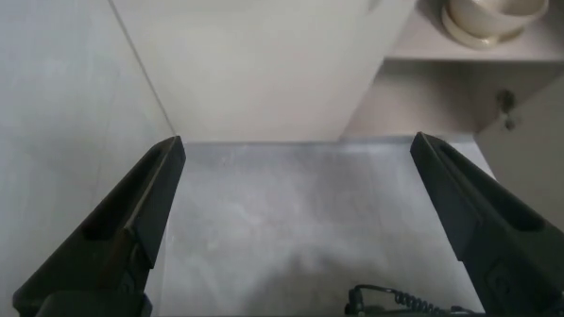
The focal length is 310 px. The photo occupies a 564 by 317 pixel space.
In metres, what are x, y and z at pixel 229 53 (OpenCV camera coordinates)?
(-0.078, -0.155, 0.452)

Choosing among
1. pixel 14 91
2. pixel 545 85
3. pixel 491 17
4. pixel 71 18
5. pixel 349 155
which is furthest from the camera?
pixel 349 155

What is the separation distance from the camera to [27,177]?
0.275 meters

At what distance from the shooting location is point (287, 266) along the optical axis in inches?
28.64

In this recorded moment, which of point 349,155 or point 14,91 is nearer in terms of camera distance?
point 14,91

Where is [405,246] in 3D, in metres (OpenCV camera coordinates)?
(0.311, 0.222, 0.778)

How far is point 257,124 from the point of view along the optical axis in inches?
25.97

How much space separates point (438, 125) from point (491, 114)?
11.6cm

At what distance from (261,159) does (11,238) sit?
1.977 feet

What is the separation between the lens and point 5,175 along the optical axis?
24.9 centimetres

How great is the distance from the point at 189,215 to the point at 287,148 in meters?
0.312

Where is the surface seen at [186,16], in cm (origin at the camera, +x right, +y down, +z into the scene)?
(-11.9, -17.8, 38.2)

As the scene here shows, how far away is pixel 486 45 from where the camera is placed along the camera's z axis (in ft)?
1.742

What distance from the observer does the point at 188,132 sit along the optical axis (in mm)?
672

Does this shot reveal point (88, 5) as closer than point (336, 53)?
Yes

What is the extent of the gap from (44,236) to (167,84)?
0.963ft

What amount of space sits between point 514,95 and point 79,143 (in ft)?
2.721

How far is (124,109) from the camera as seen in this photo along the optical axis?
1.569ft

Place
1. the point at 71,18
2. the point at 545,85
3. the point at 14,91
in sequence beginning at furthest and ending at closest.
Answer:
the point at 545,85
the point at 71,18
the point at 14,91

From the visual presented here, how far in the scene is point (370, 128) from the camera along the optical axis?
0.767 m

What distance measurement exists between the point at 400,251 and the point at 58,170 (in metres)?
0.730

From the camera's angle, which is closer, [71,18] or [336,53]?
[71,18]

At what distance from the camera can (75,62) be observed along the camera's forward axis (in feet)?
1.129
